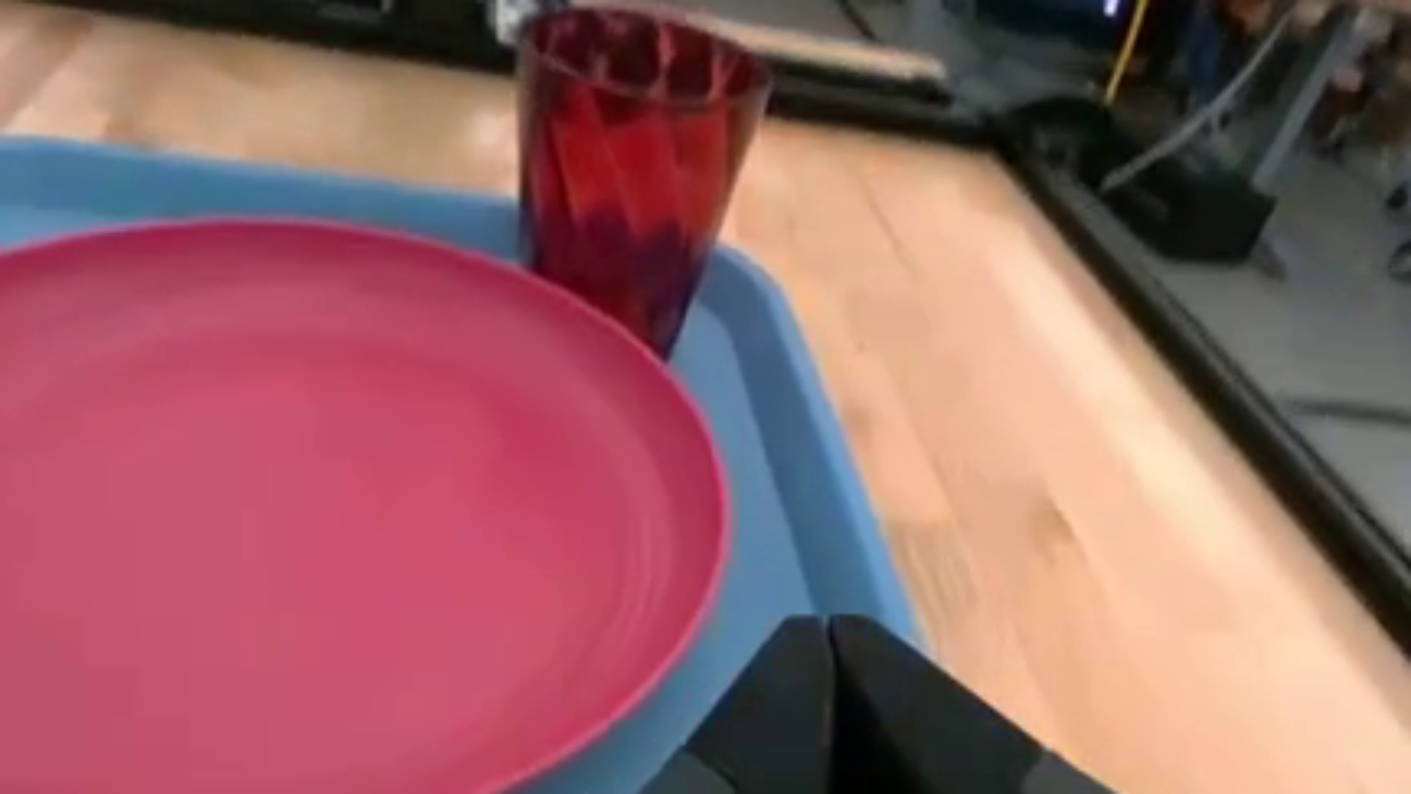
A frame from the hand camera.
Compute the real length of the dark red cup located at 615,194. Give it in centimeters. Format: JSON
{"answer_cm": 10.3}
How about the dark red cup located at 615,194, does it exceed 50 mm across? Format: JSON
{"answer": true}
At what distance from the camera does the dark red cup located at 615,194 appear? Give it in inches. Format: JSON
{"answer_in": 13.5}
